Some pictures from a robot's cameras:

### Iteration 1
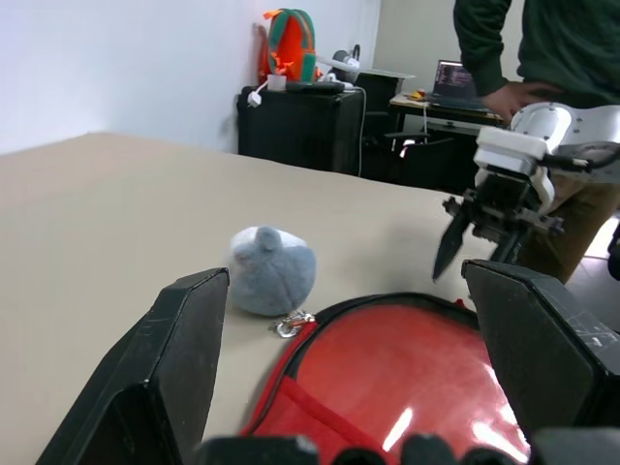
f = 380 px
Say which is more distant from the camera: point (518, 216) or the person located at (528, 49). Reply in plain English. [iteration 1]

I'd go with the person located at (528, 49).

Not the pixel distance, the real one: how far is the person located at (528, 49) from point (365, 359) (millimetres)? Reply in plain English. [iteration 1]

~917 millimeters


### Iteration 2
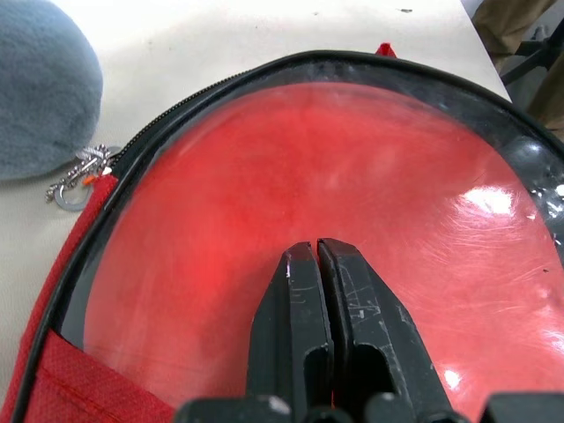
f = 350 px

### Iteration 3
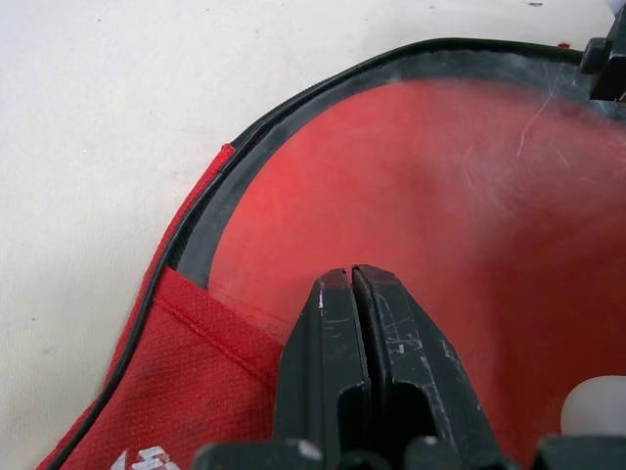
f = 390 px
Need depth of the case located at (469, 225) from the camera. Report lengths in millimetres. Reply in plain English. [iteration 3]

Around 116 millimeters.


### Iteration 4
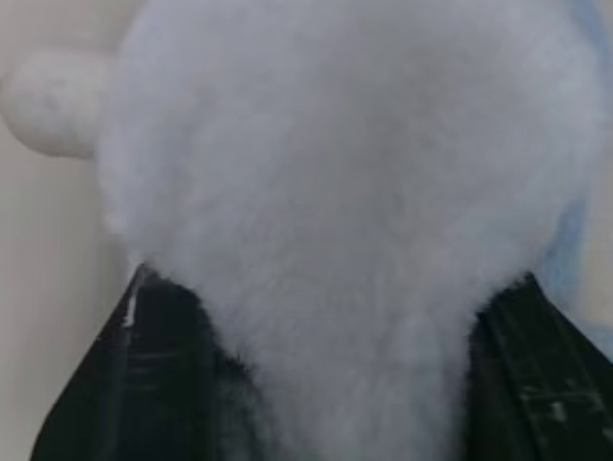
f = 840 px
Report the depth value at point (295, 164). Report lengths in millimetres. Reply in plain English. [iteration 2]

It's roughly 129 millimeters from the lens.

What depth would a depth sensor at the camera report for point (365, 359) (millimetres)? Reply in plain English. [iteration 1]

Roughly 250 millimeters from the viewpoint.

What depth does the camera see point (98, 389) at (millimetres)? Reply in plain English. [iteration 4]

Its depth is about 67 millimeters.

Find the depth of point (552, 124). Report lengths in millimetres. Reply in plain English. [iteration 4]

Around 74 millimeters.

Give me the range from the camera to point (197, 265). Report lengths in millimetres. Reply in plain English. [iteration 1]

339 millimeters, roughly.

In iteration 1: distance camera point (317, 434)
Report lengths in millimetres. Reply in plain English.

196 millimeters, roughly.

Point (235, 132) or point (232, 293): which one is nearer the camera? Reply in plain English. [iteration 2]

The closer one is point (232, 293).

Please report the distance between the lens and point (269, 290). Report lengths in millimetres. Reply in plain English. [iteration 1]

It's about 279 millimeters away.

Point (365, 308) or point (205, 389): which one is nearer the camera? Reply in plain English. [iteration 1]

Point (205, 389) is closer to the camera.

